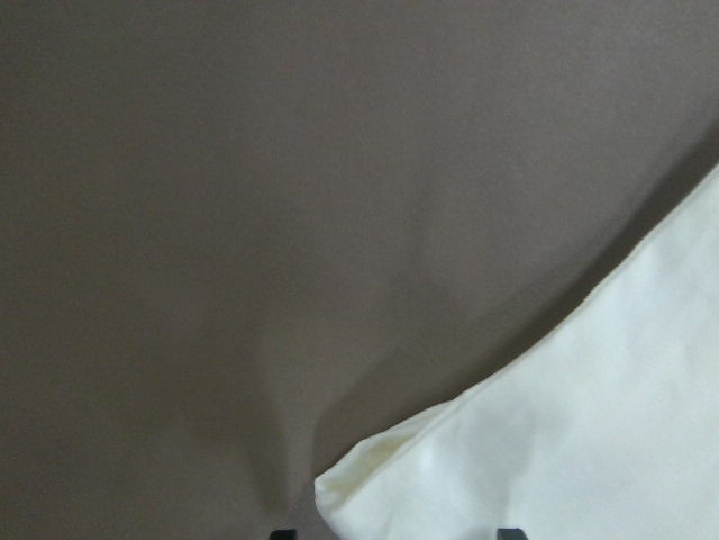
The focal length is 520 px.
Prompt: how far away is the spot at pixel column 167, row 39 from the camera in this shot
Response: 15.8 centimeters.

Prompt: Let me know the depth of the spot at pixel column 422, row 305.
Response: 16.8 centimeters.

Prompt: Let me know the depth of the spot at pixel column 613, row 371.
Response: 17.3 centimeters.

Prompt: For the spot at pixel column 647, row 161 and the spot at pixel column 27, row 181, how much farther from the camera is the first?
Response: 2.3 centimeters.

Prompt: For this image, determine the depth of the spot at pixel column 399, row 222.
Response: 16.7 centimeters.

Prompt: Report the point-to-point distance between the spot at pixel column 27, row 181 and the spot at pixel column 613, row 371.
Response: 19.3 centimeters.

